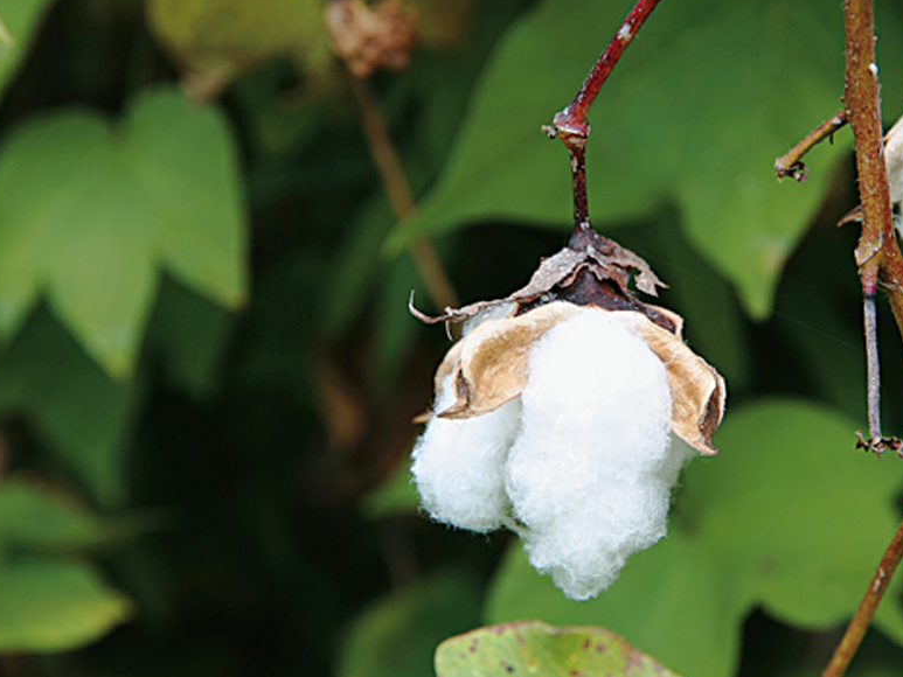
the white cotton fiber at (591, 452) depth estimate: 275 millimetres
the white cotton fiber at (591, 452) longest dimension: 47 millimetres
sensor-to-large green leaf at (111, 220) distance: 522 millimetres
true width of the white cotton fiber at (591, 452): 27 millimetres
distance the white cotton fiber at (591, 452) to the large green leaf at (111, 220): 293 millimetres
